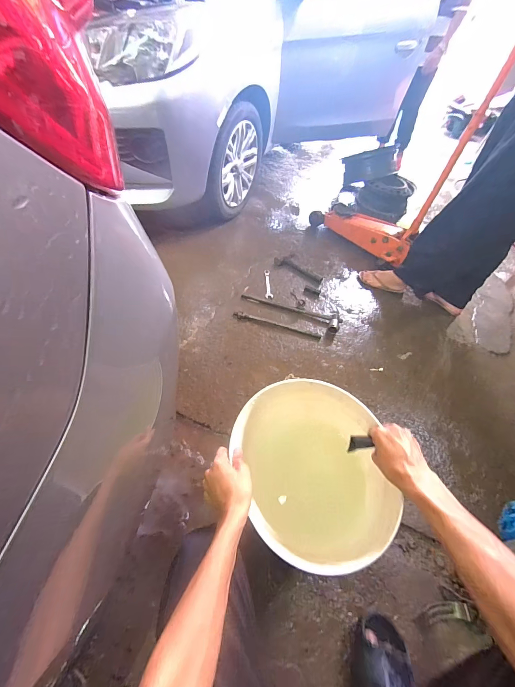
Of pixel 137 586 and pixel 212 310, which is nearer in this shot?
pixel 137 586

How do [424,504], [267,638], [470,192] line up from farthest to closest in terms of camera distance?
[470,192] → [267,638] → [424,504]

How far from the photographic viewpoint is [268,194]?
2.000 metres

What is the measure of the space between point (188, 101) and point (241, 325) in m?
0.876

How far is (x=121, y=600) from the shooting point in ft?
2.152

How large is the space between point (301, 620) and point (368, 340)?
929 mm

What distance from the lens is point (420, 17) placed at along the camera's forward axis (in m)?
1.717

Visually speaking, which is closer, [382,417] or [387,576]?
[387,576]

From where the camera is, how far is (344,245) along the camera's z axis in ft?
5.736

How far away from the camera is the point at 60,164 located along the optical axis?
0.157 meters

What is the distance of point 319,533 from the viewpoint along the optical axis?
724 millimetres

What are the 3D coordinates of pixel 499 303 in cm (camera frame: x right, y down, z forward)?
(119.3, -19.9, 150.6)

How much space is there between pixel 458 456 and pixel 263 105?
1710 mm

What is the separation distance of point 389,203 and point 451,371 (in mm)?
1284

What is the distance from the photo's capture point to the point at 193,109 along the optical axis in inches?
46.64

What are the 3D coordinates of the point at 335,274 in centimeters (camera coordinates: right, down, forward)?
(38.8, -34.3, 151.9)

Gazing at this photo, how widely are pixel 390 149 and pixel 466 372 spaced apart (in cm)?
148.5

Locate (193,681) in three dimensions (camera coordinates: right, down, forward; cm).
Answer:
(-6.8, 35.6, 32.2)

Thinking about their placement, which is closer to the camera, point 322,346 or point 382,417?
point 382,417

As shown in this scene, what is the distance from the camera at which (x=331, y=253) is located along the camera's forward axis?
1.705 meters

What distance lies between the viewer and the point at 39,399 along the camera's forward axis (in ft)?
0.546

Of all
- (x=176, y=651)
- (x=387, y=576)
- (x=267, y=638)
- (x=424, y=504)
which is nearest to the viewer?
(x=176, y=651)

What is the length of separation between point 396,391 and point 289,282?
0.671 metres
